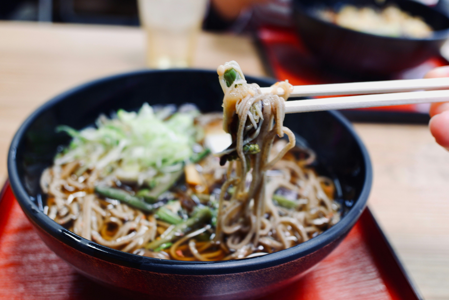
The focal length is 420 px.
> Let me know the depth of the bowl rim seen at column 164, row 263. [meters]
roughly 0.206 meters
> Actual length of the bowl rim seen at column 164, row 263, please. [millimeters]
roughly 175 millimeters
